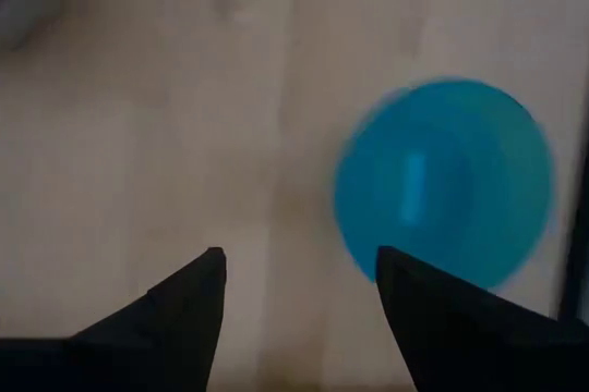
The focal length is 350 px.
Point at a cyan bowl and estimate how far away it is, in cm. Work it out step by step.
Pixel: (444, 179)
Opposite edges: (335, 173), (553, 190)
Size in pixels = sqrt((553 - 335)**2 + (190 - 173)**2) = 219 px
Actual size ~ 14.3 cm
Distance from the camera = focal length * actual size / size in pixels = 350 * 14.3 / 219 = 22.9 cm
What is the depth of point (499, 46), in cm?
22.1
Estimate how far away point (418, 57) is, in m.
0.218
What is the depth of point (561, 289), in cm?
24.5
